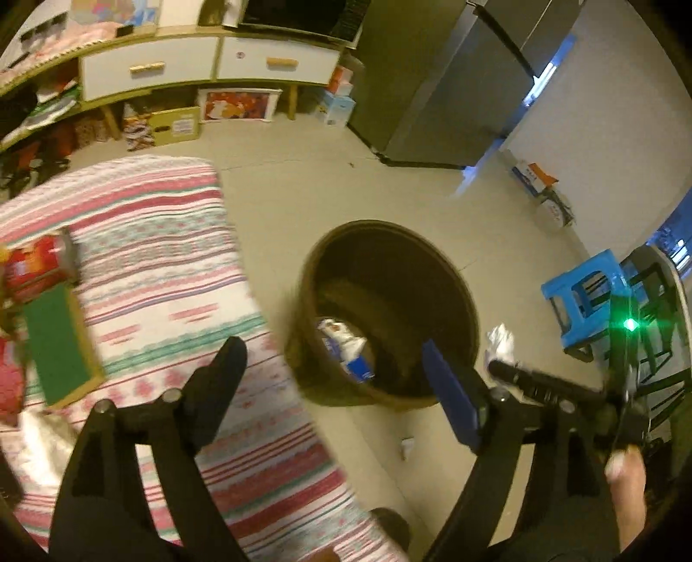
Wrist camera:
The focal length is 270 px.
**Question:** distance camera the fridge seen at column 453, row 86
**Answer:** approximately 0.760 m

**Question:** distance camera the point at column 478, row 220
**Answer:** approximately 1.137 m

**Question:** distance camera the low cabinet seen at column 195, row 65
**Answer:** approximately 0.578 m

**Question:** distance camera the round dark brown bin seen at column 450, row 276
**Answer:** approximately 0.383 m

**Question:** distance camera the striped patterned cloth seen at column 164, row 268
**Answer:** approximately 0.201 m

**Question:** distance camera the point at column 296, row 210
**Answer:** approximately 0.738 m

